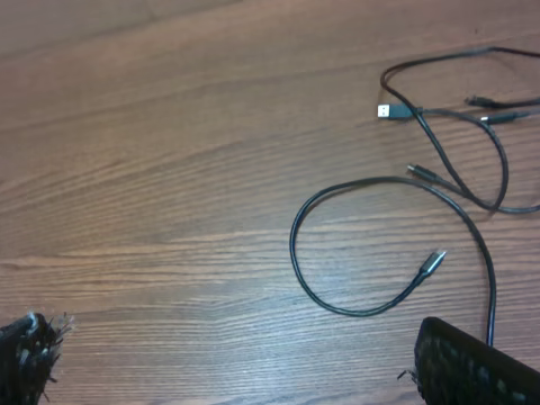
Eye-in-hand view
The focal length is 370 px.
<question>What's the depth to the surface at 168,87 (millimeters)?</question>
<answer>504 mm</answer>
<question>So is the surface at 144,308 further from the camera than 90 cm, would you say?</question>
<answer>No</answer>
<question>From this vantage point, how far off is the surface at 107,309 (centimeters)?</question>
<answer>39 cm</answer>
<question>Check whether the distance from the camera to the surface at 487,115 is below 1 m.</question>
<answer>Yes</answer>
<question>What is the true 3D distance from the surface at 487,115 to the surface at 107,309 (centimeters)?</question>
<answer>47 cm</answer>
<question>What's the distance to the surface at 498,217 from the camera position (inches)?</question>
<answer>15 in</answer>
